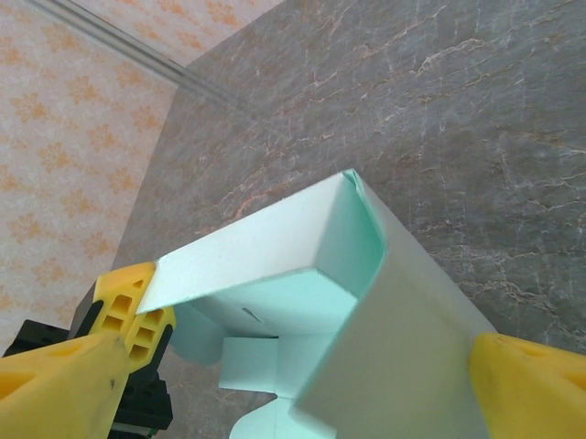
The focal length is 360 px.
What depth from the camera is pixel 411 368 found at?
0.088m

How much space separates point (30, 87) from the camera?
2.101 feet

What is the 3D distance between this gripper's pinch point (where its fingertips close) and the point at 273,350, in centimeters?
15.9

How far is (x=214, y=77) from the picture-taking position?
578 millimetres

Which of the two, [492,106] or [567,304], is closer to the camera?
[567,304]

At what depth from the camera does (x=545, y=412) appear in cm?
6.7

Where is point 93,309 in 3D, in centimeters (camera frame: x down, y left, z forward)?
(5.3, 11.6, 20.3)

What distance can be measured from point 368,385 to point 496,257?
113 millimetres

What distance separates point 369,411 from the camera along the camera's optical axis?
0.082 metres

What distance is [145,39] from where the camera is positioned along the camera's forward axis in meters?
0.702

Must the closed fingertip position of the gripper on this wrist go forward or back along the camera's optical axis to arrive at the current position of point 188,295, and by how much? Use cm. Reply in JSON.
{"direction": "forward", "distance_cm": 7.0}

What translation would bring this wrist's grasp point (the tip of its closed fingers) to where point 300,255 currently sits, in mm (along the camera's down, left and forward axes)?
(-23, -1, 16)

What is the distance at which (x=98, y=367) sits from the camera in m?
0.081

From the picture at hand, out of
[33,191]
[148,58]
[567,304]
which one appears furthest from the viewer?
[148,58]

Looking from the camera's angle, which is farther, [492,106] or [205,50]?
[205,50]

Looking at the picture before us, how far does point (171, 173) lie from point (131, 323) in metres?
0.419

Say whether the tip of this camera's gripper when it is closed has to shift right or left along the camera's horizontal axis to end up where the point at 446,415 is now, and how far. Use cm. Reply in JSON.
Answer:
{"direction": "right", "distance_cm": 3.8}

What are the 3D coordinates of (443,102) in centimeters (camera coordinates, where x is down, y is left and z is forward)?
(-6.8, -8.8, 21.4)

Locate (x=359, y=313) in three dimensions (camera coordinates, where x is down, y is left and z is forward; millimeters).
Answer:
(22, -14, 83)

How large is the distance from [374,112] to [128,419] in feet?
0.843

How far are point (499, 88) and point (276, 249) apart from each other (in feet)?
0.506

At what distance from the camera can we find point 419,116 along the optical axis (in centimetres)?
22.5

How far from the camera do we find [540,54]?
177 mm

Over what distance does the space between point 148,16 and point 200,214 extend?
400 mm

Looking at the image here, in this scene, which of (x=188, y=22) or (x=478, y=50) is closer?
(x=478, y=50)

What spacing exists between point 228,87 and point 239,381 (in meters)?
0.404

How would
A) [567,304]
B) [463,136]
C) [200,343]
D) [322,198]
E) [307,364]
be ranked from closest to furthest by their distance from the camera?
[322,198] < [567,304] < [463,136] < [307,364] < [200,343]
